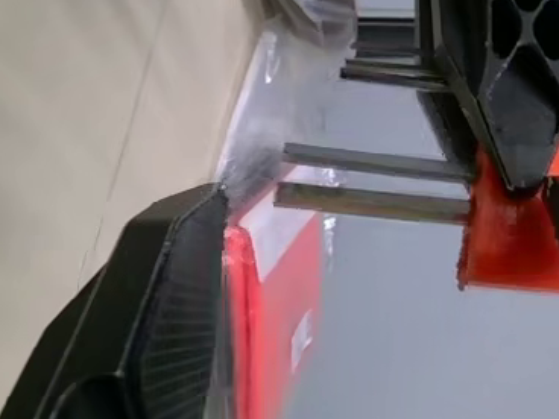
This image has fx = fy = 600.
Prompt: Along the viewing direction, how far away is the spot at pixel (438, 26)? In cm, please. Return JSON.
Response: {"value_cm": 11.2}

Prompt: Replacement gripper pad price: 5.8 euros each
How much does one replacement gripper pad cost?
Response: 5.8 euros

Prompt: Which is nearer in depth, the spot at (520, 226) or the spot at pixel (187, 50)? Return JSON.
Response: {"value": "spot at (520, 226)"}

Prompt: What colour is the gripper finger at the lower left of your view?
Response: Black

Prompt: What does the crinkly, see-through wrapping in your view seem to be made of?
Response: It seems to be made of clear plastic.

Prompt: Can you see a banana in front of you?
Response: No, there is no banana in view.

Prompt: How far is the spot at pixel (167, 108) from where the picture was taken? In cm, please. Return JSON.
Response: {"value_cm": 37.8}

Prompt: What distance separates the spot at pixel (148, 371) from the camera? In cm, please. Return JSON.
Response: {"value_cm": 6.5}

